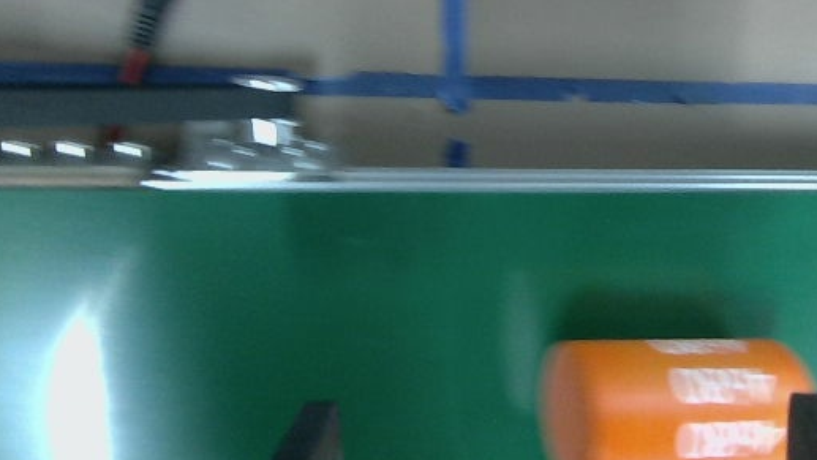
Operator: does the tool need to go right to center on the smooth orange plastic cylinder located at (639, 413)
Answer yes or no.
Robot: yes
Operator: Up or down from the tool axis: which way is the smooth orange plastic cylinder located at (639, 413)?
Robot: down
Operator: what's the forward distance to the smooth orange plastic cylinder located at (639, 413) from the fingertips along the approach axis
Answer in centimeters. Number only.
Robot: 8
